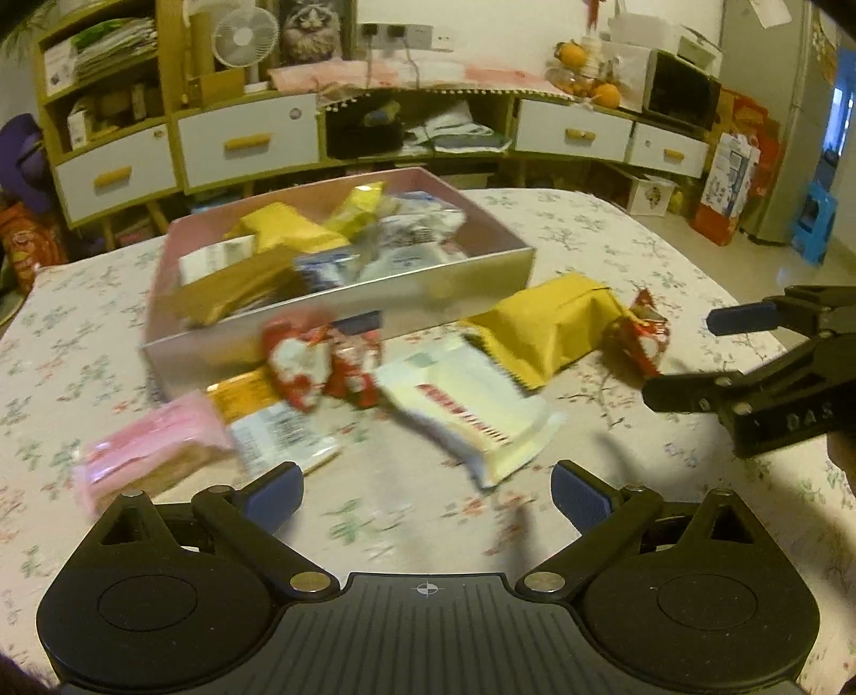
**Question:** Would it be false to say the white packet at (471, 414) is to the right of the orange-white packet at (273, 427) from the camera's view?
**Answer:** No.

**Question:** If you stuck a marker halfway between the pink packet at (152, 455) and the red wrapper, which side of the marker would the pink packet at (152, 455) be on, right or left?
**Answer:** Left.

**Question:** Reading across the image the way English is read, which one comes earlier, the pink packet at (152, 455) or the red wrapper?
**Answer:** The pink packet.

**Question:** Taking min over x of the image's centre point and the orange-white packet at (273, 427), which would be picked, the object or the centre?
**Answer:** The object.

